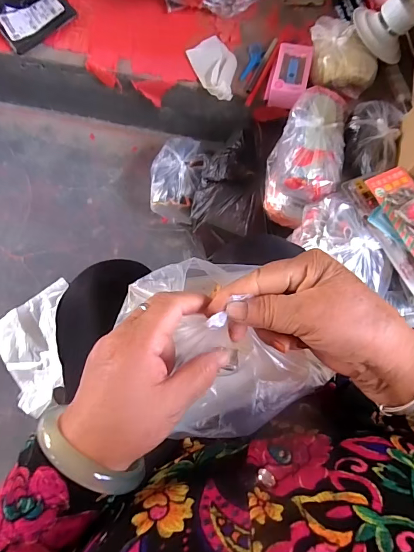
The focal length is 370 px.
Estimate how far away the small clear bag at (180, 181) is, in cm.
82.8
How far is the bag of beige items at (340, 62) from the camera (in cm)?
69.3
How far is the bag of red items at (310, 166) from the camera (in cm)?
65.4
